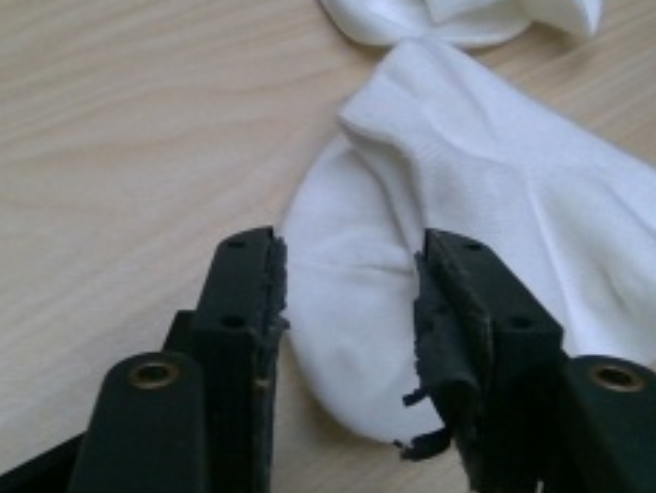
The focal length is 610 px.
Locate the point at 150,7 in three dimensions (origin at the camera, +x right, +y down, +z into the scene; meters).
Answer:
(-0.055, -0.074, 0.187)

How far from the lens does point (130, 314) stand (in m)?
0.132

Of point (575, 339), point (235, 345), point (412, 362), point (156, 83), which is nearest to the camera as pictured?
point (235, 345)

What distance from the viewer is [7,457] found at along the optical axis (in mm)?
112

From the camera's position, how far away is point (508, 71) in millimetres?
200

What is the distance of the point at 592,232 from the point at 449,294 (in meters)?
0.068

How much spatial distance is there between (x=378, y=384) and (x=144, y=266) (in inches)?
2.33

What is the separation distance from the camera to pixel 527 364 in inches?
2.97

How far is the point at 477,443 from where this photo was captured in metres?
0.079

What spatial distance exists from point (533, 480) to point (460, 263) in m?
0.031

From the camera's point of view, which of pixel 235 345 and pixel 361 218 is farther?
pixel 361 218

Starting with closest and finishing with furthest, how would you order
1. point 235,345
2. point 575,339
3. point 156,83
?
point 235,345
point 575,339
point 156,83

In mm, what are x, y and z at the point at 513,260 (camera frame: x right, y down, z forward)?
(41, 3, 138)

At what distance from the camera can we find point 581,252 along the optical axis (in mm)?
145

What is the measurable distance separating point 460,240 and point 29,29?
14.4cm

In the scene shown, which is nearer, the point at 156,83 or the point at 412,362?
the point at 412,362

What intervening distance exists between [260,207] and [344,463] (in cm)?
6.5

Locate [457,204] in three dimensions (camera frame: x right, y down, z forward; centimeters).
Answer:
(2.9, -1.0, 14.1)

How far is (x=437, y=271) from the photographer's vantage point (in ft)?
0.327

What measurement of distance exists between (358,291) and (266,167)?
0.051 meters

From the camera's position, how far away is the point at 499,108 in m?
0.160

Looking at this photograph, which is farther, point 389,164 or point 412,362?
point 389,164

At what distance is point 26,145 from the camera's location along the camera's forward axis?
151 mm
